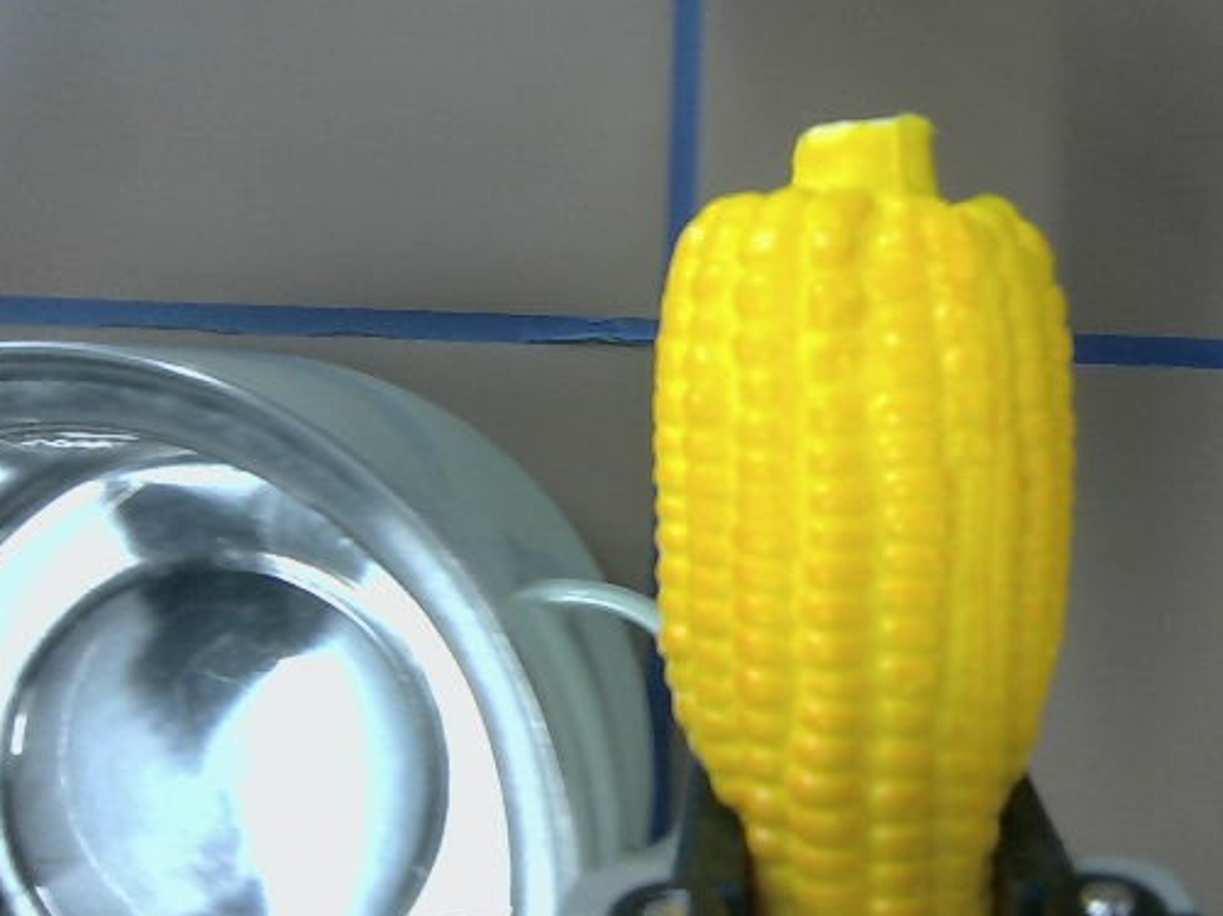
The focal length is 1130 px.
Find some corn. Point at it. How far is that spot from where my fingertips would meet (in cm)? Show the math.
Where the fingertips would meet: pixel (853, 810), depth ≈ 16.0 cm
Corn: pixel (865, 404), depth ≈ 12.4 cm
Ahead = object depth - fingertip depth = 12.4 - 16.0 = -3.6 cm
Right of the fingertips ≈ -0.2 cm
Down from the fingertips ≈ -5.8 cm
Distance = √(ahead² + right² + down²) = √((-3.6)² + (-0.2)² + (-5.8)²) = 6.8 cm
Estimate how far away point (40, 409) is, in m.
0.259
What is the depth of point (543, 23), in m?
0.386
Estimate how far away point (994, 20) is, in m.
0.387
